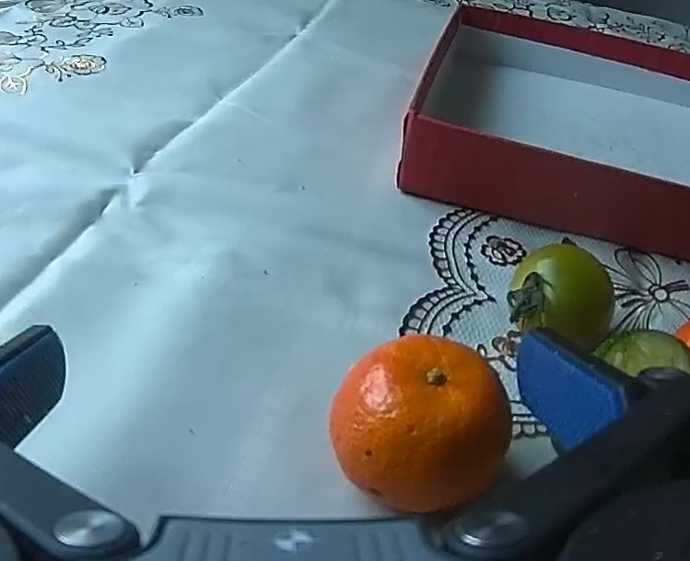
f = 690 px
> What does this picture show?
A gripper with blue-padded fingers is over a table with a pale patterned cloth, where there are a mandarin, some green tomatoes and an open red box.
> Between the worktop at (219, 152) and the green tomato at (565, 284), which is further from where the shot was taken?
The worktop.
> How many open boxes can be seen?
There is one open box.
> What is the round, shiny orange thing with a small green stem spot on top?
It is a mandarin or a similar citrus fruit.
